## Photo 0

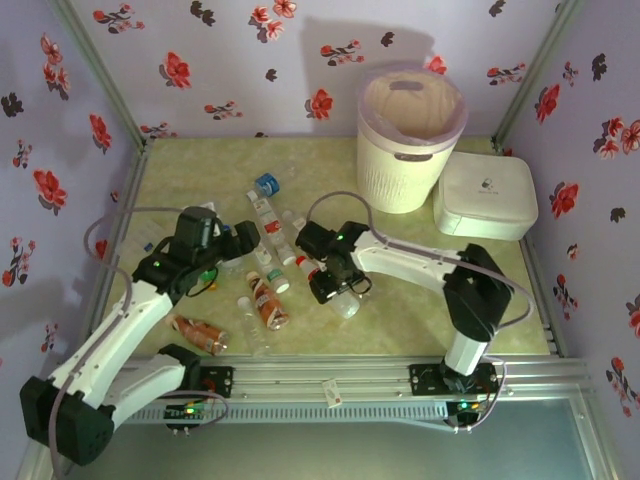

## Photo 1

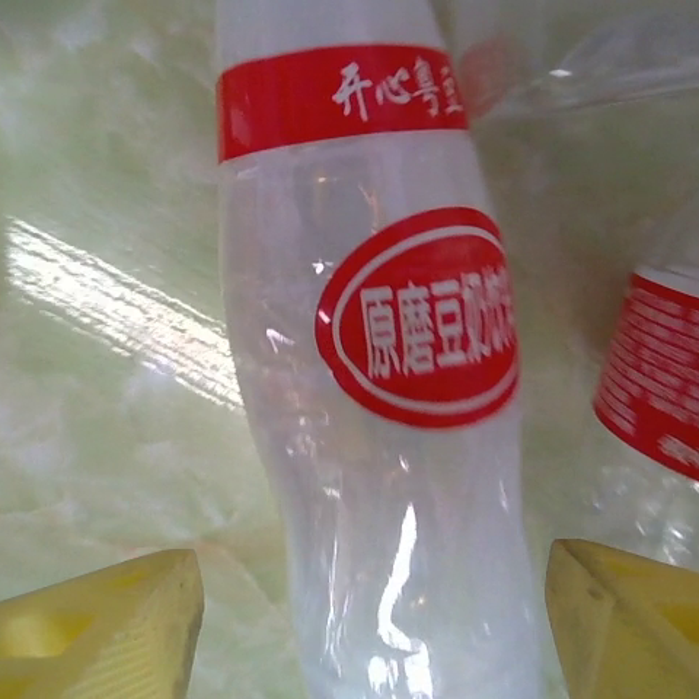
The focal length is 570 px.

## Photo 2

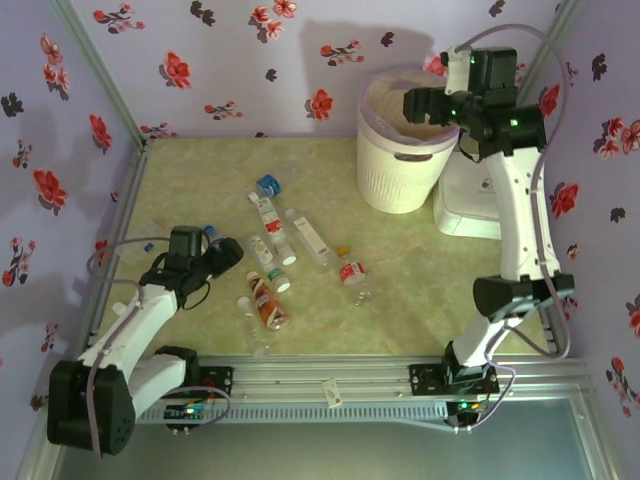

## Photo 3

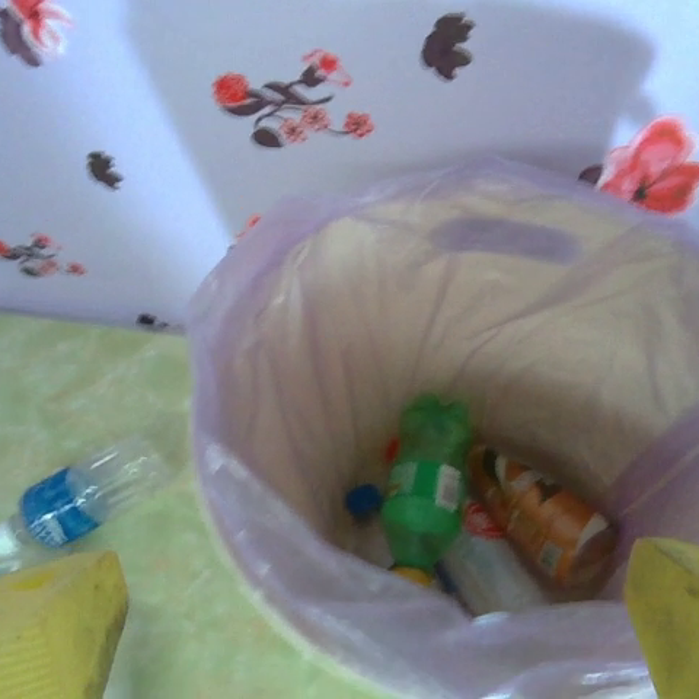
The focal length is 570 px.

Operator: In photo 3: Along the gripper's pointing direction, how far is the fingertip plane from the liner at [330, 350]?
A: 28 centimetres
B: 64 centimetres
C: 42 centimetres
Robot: A
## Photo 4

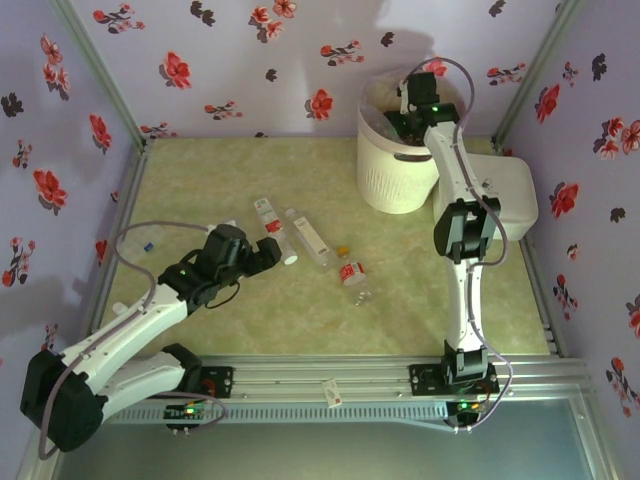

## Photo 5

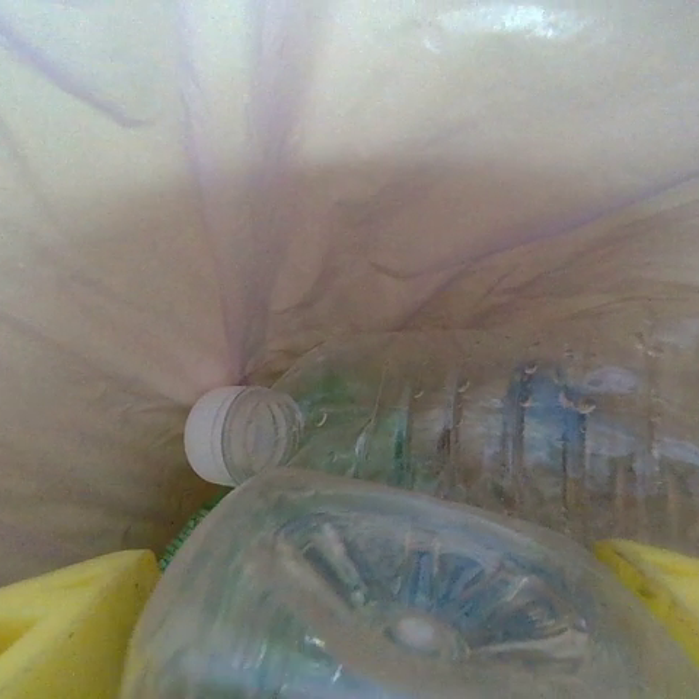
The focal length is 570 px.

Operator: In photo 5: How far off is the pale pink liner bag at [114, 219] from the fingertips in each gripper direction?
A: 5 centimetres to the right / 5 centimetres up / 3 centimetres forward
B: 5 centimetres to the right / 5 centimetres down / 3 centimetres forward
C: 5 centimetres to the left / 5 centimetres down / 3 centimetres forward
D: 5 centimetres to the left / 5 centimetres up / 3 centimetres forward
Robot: D
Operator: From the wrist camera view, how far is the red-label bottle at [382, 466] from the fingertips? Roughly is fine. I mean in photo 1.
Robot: 2 centimetres
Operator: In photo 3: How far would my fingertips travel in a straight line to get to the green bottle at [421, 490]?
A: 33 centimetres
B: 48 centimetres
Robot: A
